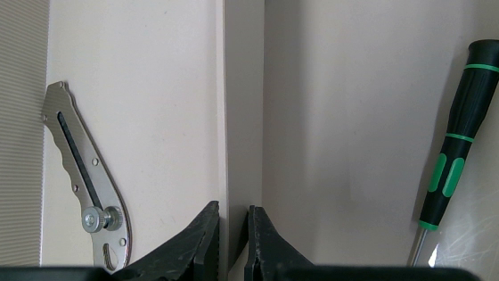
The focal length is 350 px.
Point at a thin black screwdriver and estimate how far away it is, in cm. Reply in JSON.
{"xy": [453, 149], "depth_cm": 18.0}
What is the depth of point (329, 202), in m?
0.222
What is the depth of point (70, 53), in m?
0.246
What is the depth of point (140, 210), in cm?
20.9
